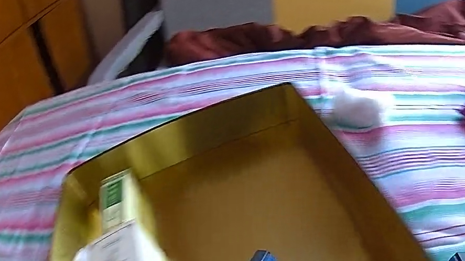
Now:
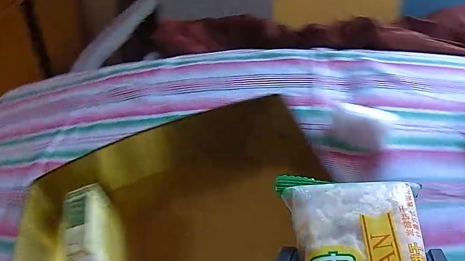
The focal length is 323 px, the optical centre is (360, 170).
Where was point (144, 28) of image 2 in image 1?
[153, 43]
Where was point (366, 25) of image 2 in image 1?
[363, 24]
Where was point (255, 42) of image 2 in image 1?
[261, 47]
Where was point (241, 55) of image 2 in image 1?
[250, 58]
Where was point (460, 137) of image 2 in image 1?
[452, 112]
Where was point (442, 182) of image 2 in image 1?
[438, 149]
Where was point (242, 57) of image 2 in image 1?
[251, 59]
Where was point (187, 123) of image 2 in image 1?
[208, 112]
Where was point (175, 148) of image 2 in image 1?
[200, 134]
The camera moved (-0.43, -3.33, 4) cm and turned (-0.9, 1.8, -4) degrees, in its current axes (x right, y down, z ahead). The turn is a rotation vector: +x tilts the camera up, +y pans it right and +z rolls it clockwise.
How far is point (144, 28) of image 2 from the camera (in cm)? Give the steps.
Same point in image 1: (153, 43)
Lens distortion: too large to triangulate
Depth ≈ 72.3 cm
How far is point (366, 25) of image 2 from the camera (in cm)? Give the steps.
Same point in image 1: (363, 24)
Lens distortion: too large to triangulate
Depth ≈ 46.2 cm
